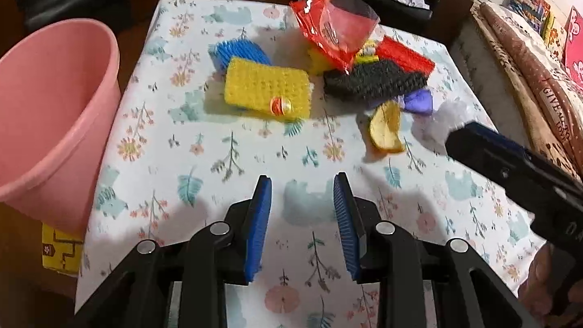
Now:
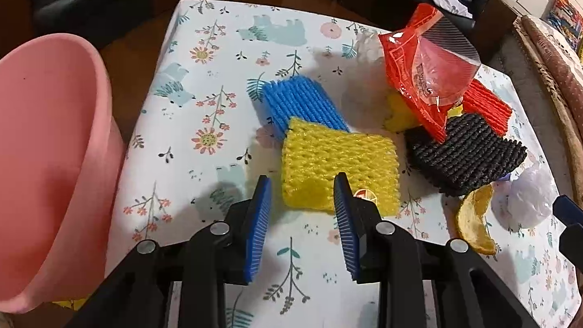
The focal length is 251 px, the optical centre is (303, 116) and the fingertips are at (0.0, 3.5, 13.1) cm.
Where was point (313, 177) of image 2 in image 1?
[244, 87]
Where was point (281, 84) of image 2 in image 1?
[229, 43]
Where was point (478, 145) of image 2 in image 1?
[384, 75]
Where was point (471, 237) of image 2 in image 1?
[386, 145]
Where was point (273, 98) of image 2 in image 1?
[224, 52]
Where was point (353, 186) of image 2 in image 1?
[272, 94]
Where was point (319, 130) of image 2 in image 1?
[250, 63]
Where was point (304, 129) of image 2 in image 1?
[239, 62]
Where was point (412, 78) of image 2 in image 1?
[321, 31]
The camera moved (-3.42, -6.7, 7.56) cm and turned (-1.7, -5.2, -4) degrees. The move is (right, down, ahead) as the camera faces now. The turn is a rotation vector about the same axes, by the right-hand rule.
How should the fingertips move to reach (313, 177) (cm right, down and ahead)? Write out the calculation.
Match in image 1: (244, 87)
Lens distortion: small
Corrected for the turn = (244, 87) rotated by (1.7, 5.2, 4) degrees = (270, 77)
Disparity in y = 77 - 177 = -100 px
Pixels from centre = 77 - 116 = -39 px
Depth = (focal length · move down - pixels from centre · move ahead) / disparity = (251 · (-6.7) - (-39) · 7.56) / (-100) = (-1681.7 - (-294.84)) / (-100) = -1386.86 / (-100) = 13.9 cm
Right of the camera = (x - centre x) · depth / focal length = (313 - 303) · 13.9 / 251 = 0.6 cm
Down from the camera = (y - centre y) · depth / focal length = (177 - 116) · 13.9 / 251 = 3.4 cm
From the fingertips = (right, down, depth) - fingertips = (0.6, 3.4, 13.9) - (0.0, 3.5, 13.1) = (0.6, -0.1, 0.8) cm
Between the fingers? maybe
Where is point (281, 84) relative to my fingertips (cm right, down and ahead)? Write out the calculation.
Match in image 1: (229, 43)
Lens distortion: too large to triangulate
Depth by eye ≈ 18.1 cm
Right of the camera = (x - centre x) · depth / focal length = (281 - 303) · 18.1 / 251 = -1.6 cm
Down from the camera = (y - centre y) · depth / focal length = (84 - 116) · 18.1 / 251 = -2.3 cm
From the fingertips = (right, down, depth) - fingertips = (-1.6, -2.3, 18.1) - (0.0, 3.5, 13.1) = (-1.6, -5.8, 5.0) cm
Between the fingers? no
